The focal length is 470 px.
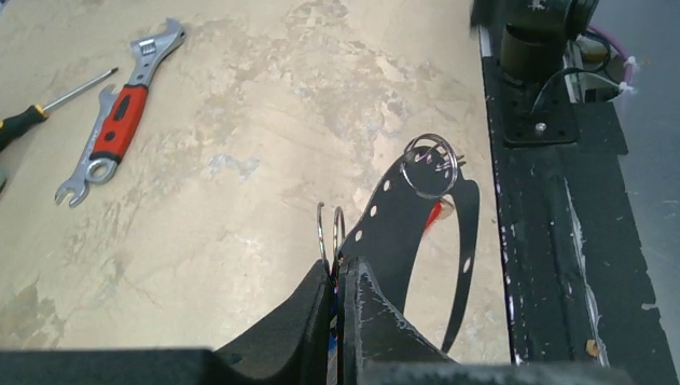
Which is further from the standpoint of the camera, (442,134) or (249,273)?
(442,134)

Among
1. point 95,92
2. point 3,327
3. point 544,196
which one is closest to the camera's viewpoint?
point 544,196

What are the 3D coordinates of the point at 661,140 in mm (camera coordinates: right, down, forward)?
(303, -49, 418)

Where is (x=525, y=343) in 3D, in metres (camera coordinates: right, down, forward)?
(0.144, 0.117, 0.352)

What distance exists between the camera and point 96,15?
2.249ft

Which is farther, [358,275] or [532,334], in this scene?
[532,334]

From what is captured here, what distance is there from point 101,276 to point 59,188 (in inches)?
5.00

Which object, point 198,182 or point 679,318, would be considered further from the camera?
point 198,182

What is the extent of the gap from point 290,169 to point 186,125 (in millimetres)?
146

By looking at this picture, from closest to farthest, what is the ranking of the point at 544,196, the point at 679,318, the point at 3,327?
the point at 679,318 < the point at 544,196 < the point at 3,327

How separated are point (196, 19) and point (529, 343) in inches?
22.44

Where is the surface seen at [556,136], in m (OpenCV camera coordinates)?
(0.209, -0.054, 0.435)

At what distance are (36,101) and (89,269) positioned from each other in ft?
0.911

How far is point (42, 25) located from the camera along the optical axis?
693 mm

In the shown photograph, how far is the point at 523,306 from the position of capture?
1.202ft

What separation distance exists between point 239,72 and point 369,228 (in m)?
0.464

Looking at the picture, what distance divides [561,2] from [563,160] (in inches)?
5.55

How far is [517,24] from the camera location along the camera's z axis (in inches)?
16.03

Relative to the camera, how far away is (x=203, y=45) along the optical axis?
0.608 metres

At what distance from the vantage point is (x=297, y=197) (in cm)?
46.0

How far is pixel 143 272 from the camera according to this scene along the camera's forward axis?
0.444 meters

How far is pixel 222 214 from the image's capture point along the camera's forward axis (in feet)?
1.521

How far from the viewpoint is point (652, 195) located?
1.284 ft
